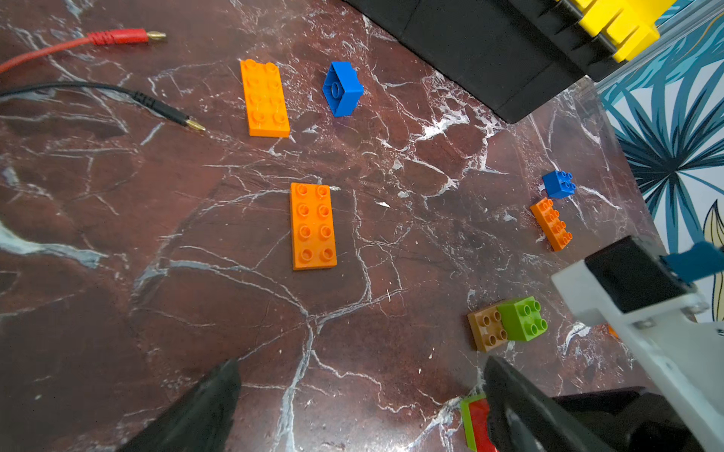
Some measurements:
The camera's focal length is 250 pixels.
how much sideways and how much vertical for the gripper to target the blue square brick @ (343, 90)
Give it in cm. Round it. About 2 cm to the left and 9 cm up.
Looking at the image, how far left or right of the fingertips is the lime green brick @ (524, 324) (cm)? Round it. 15 cm to the right to line up with the lime green brick @ (524, 324).
Do I correct left or right to get aligned with the orange oblong brick @ (546, 214)? Going by the photo, right.
Robot self-check: advance 26 cm in gripper direction; still short of the lime green brick @ (524, 324)? Answer yes or no. no
Tell me the along-axis distance from the gripper's tips to the blue square brick @ (343, 90). Give it in cm. Round it. 20 cm ahead.
Along the direction of approach, how far does the orange oblong brick @ (546, 214) lie ahead of the tips (cm)? Round it. The orange oblong brick @ (546, 214): 25 cm.
